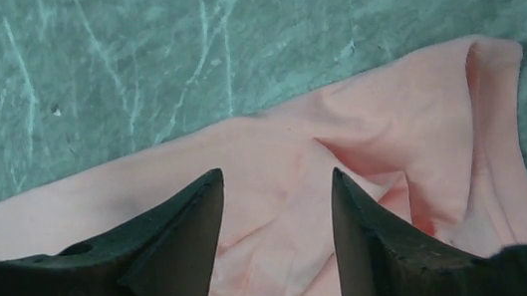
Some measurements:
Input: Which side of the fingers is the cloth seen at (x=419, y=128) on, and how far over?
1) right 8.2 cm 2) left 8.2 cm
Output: 1) right 8.2 cm
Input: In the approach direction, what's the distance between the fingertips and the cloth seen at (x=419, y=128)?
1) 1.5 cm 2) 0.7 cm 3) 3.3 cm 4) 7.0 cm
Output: 4) 7.0 cm
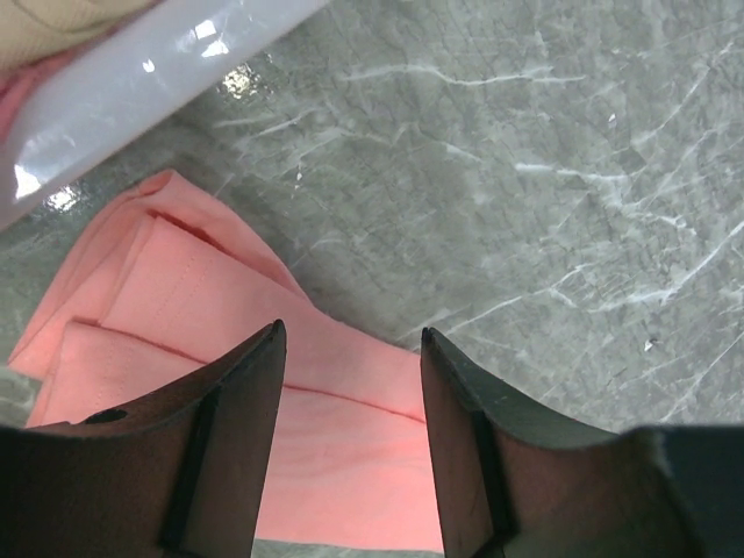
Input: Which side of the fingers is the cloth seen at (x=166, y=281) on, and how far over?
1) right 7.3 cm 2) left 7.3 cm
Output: 2) left 7.3 cm
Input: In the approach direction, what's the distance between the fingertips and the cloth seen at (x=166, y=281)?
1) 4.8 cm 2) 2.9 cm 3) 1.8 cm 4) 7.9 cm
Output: 2) 2.9 cm
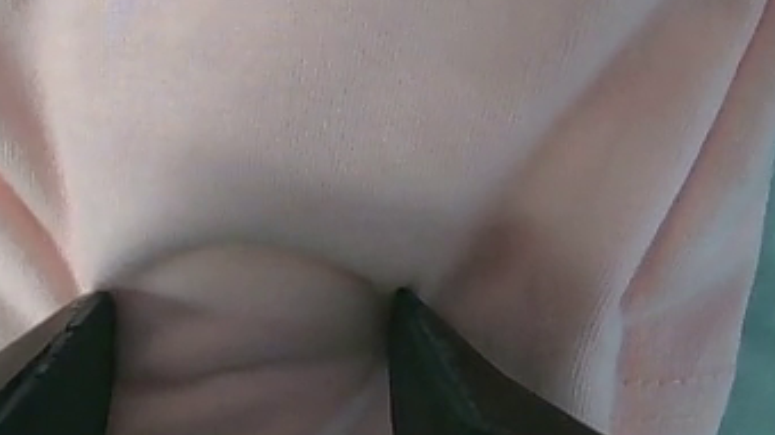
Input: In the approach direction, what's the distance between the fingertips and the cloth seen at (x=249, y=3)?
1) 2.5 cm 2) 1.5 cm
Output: 1) 2.5 cm
